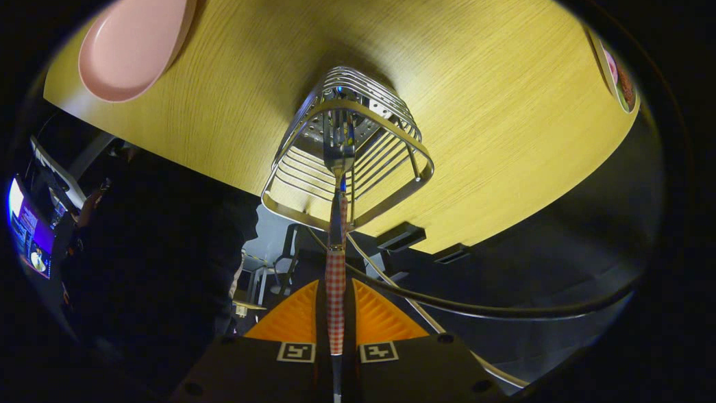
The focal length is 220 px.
Seen from the camera, the spot at pixel (x=410, y=232) lies further off than the fork @ (x=336, y=269) by about 9 inches.
Of the two, the spot at pixel (x=517, y=131) and the spot at pixel (x=350, y=320), the one nearest the camera is the spot at pixel (x=350, y=320).
The range from the camera to the spot at pixel (x=386, y=62) is 6 inches.
The actual distance between the fork @ (x=336, y=269) and the spot at pixel (x=386, y=62) is close to 7 inches.
